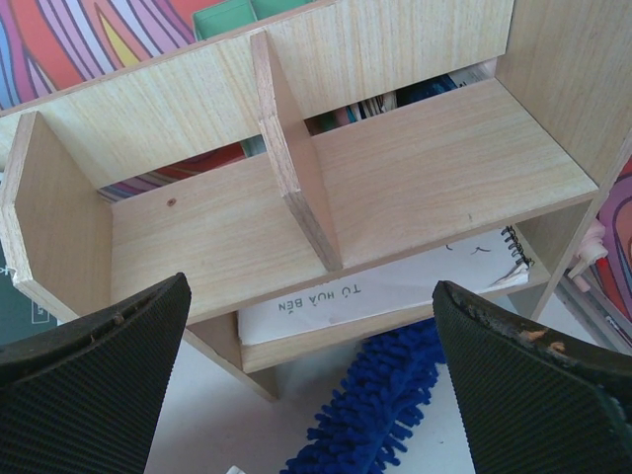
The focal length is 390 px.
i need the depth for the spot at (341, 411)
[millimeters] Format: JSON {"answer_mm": 380}
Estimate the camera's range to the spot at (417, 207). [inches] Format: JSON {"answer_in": 11.4}
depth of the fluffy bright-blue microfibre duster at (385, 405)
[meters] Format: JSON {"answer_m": 0.370}
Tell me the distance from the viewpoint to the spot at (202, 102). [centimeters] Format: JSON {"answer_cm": 29.9}
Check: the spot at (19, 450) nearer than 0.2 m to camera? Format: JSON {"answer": true}
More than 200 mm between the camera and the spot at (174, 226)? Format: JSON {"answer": true}
